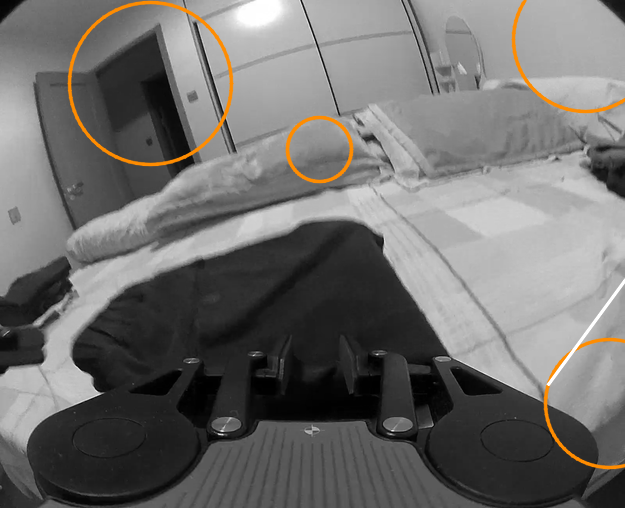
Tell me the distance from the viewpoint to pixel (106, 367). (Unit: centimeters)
Around 15.1 centimeters.
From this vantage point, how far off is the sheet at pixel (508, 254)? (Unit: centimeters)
Around 29.7 centimeters.
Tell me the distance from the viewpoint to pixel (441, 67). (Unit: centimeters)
Around 159.8 centimeters.
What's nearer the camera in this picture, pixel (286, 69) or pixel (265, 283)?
Pixel (265, 283).
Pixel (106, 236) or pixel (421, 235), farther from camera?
Pixel (106, 236).
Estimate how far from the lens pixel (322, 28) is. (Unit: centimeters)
Around 167.0 centimeters.
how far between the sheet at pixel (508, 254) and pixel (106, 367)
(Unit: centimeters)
Around 40.8 centimeters.
